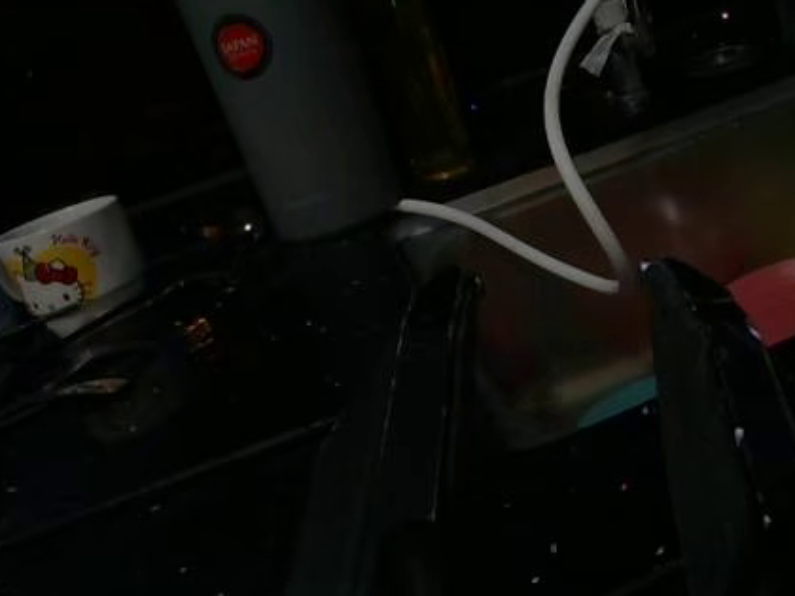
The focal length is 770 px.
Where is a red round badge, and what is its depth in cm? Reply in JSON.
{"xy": [243, 46], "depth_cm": 57.5}
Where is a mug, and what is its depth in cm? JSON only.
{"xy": [74, 260], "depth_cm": 54.9}
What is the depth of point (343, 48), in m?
0.610
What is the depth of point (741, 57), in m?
0.770
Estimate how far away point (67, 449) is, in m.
0.388
